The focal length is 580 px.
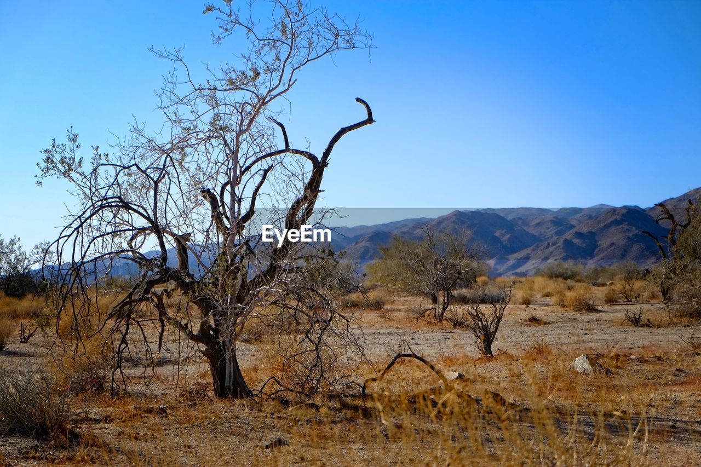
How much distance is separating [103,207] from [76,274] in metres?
1.00

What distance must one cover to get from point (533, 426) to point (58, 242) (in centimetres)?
619

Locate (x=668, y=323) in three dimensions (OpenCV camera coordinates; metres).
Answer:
(10.37, 2.95, 18.97)

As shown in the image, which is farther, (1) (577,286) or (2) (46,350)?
(1) (577,286)

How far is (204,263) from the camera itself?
852 centimetres

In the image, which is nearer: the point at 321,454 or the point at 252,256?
the point at 321,454

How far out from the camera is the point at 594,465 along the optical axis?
4043 mm

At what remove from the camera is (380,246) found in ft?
137

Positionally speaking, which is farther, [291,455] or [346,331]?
[346,331]

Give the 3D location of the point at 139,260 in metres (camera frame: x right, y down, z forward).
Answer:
(-2.89, 0.38, 7.98)

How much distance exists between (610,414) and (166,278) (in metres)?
6.13

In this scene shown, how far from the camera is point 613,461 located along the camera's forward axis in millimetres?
4066

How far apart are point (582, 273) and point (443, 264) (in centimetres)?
2636

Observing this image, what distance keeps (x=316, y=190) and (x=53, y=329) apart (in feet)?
41.5

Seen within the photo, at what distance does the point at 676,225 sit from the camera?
24.4 m

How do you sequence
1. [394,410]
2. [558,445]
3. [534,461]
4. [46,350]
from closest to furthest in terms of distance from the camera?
[558,445], [534,461], [394,410], [46,350]

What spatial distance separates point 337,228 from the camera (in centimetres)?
886

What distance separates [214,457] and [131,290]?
287cm

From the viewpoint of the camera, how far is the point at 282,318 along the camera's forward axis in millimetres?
7852

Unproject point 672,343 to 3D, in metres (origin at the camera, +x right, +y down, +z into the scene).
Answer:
(7.99, 2.73, 14.41)

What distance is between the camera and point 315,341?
354 inches

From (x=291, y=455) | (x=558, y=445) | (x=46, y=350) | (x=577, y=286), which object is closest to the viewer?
(x=558, y=445)

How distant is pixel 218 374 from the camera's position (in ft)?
28.0
